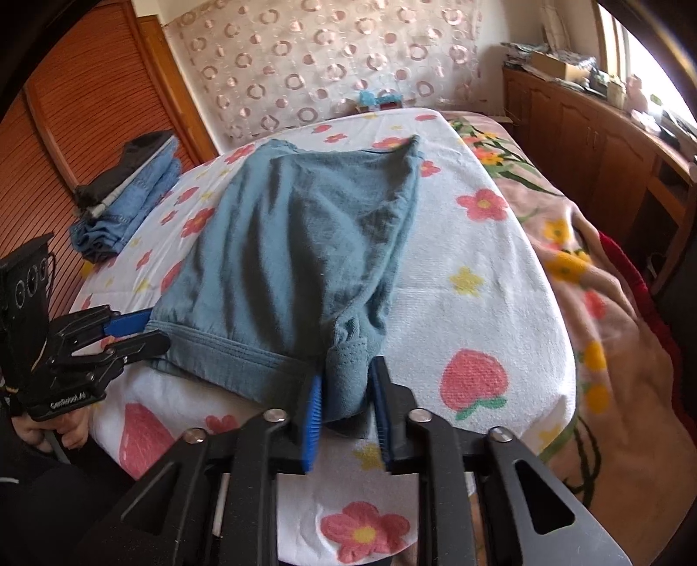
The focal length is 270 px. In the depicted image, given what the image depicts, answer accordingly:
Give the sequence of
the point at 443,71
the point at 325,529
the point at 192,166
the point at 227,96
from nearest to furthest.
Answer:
the point at 325,529
the point at 192,166
the point at 443,71
the point at 227,96

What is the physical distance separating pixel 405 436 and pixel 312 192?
0.203 meters

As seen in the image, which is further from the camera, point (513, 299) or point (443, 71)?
point (443, 71)

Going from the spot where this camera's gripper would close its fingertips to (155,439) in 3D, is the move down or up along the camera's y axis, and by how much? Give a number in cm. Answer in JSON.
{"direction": "down", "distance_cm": 5.8}

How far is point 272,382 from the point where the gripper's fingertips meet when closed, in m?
0.040

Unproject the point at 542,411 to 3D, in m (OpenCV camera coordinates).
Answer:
(0.090, 0.050, 0.096)

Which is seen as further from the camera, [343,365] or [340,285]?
[340,285]

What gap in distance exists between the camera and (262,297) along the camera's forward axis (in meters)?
0.166

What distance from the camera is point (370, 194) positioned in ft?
0.697

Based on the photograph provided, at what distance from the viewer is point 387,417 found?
80mm

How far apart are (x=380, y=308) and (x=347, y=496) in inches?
3.82

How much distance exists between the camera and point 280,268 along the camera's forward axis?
17.7 centimetres

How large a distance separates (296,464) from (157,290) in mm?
231

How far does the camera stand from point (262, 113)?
170.1 cm

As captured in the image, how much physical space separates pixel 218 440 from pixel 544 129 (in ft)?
6.052

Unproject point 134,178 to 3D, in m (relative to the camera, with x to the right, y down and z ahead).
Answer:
(-0.358, -0.209, 0.334)

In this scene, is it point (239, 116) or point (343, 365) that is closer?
point (343, 365)

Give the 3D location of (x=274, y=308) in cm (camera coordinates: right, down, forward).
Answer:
(-4.1, 0.4, 15.8)

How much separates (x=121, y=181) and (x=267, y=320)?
417mm

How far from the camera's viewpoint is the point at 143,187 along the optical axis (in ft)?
1.179

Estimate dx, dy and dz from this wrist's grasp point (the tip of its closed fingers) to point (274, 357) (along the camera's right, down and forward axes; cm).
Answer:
(-3.8, -0.7, 1.0)

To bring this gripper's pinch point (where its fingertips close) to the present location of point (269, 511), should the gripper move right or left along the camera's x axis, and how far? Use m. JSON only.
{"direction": "left", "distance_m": 0.018}

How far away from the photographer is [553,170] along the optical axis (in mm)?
1104

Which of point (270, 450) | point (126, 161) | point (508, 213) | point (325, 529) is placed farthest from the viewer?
point (126, 161)

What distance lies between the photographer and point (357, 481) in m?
0.111

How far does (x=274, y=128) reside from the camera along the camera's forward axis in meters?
1.805
